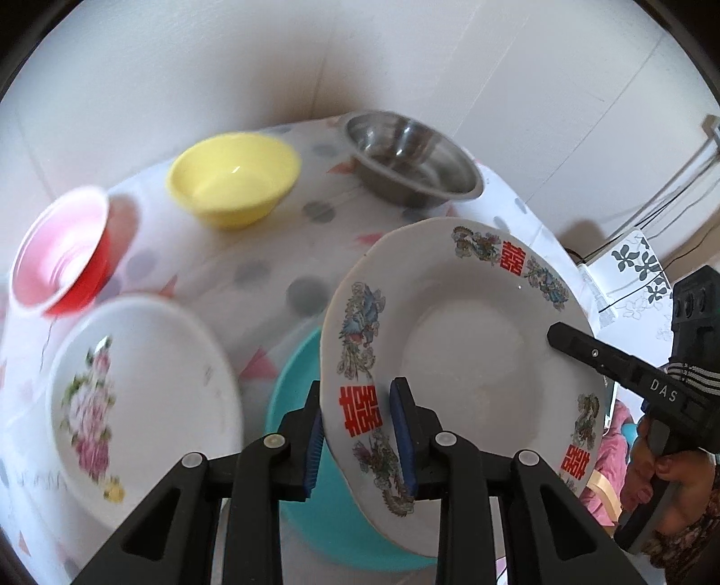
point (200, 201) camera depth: 0.21 meters
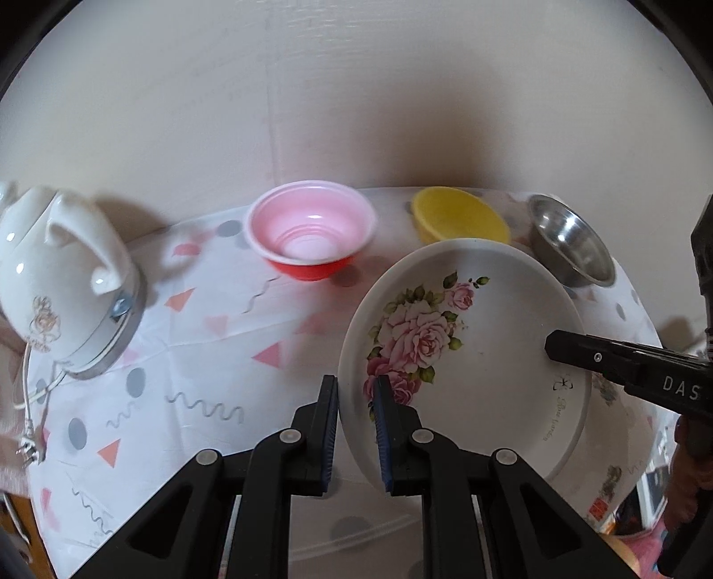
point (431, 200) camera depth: 0.29 meters
